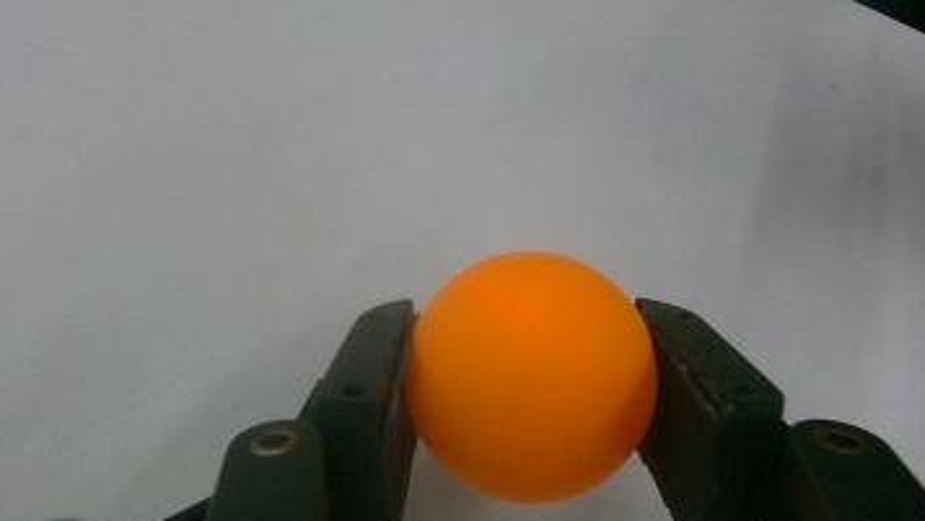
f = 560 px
Query: the orange ball, width
Use cm. Answer in a sentence.
Result: A gripper closing on the orange ball needs an opening of about 3.3 cm.
